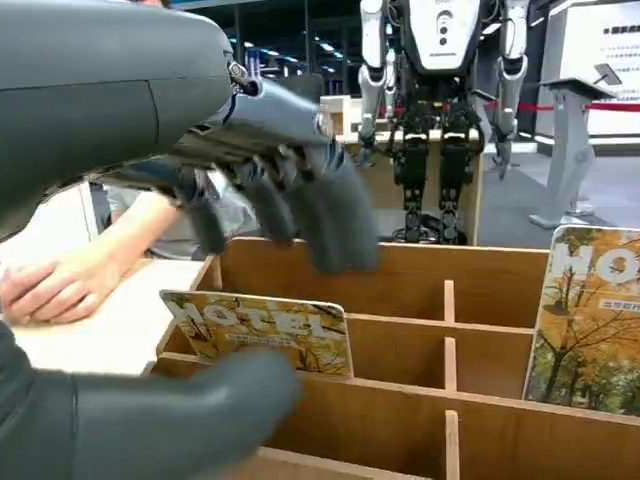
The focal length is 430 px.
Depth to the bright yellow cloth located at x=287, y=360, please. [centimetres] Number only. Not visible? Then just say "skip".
skip

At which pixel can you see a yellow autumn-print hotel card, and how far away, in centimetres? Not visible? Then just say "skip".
x=264, y=331, 12.1 cm

